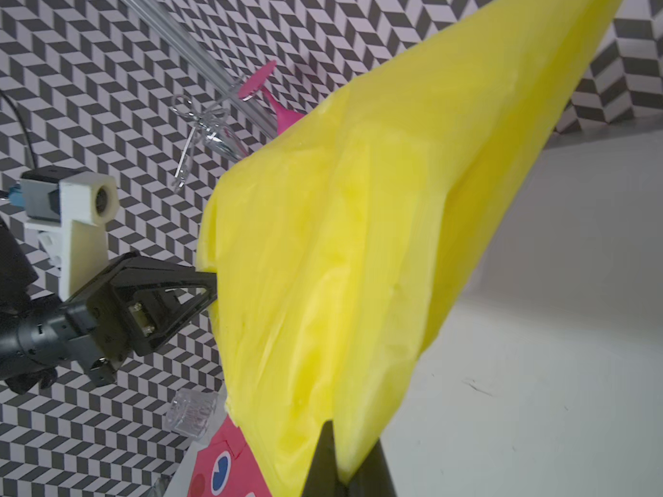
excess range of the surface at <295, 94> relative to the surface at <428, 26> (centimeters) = 24.5
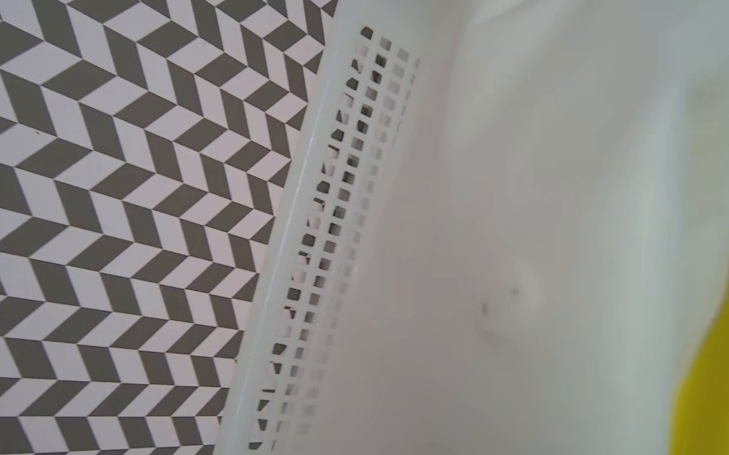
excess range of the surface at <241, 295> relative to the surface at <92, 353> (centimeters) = 6.5
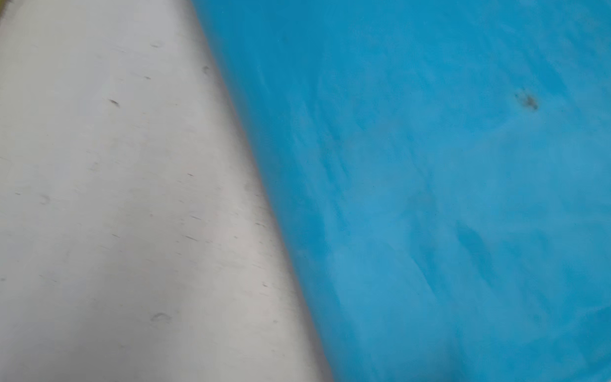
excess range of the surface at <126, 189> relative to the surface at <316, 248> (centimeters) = 3.9
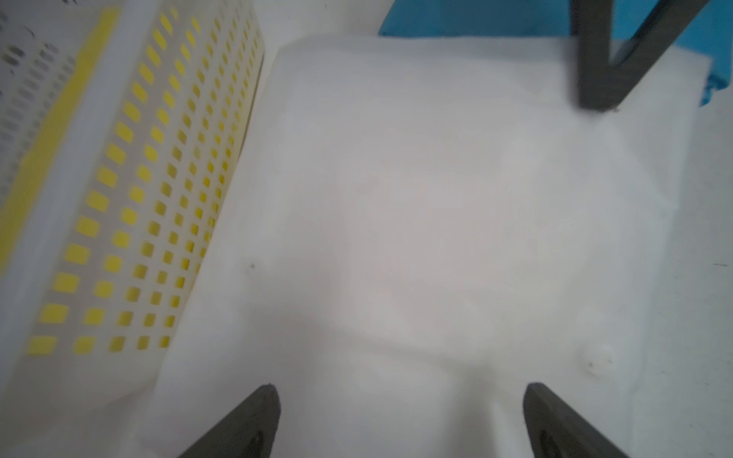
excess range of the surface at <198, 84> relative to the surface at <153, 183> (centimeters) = 2.2
